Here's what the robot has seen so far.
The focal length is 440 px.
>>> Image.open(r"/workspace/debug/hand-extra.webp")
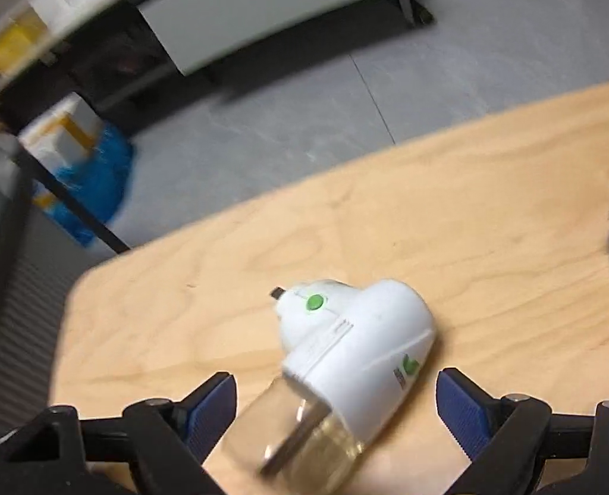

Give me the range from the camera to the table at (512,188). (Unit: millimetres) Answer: 223 millimeters.
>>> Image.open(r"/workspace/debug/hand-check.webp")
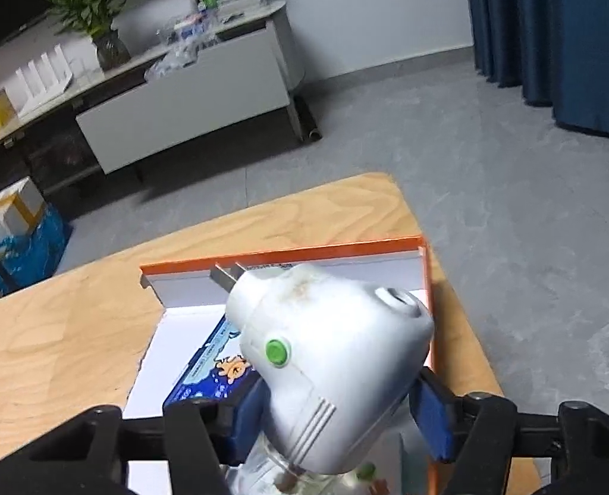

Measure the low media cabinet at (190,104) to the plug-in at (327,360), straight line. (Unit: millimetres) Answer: 1192 millimeters.
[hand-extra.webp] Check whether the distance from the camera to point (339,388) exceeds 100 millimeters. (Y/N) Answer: Y.
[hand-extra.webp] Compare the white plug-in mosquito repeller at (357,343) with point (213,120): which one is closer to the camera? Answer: The white plug-in mosquito repeller at (357,343).
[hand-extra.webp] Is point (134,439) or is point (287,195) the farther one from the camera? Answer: Point (287,195).
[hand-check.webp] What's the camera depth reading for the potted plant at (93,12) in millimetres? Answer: 1128 millimeters.
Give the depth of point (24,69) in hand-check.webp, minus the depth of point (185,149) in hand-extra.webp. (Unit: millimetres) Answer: 228 millimeters.
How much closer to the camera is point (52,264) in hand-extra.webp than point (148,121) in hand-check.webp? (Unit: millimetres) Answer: 685 millimeters.
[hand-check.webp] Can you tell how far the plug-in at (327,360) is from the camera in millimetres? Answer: 105 millimeters.
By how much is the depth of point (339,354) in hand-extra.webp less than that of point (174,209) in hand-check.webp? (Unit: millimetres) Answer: 1165 millimeters.
